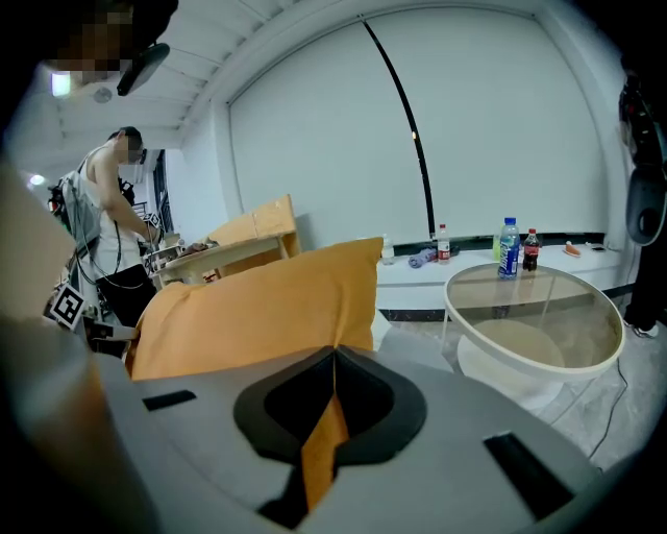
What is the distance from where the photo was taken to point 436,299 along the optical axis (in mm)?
850

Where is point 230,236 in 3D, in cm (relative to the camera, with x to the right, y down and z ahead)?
(-105.7, -32.7, 137.3)

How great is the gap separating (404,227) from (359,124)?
2.592ft

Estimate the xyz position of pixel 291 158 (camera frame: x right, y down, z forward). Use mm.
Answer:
(-381, -929, 1123)

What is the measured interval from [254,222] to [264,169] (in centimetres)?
56.4

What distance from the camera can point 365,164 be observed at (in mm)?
939

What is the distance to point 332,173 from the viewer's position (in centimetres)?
104.9

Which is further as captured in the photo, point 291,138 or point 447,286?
point 291,138

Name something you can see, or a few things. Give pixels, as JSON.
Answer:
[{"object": "round glass table", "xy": [537, 312]}, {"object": "pillow", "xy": [261, 304]}]

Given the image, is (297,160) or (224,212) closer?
(297,160)

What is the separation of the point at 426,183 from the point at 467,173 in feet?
0.882

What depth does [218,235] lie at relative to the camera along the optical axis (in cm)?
146.5

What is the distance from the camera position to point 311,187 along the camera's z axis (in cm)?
115.4

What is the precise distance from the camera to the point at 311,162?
3.529 ft

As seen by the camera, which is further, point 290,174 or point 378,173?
point 290,174

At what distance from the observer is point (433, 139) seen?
0.708 m

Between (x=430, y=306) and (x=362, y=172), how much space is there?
38.85 inches

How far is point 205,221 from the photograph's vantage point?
1.593 metres
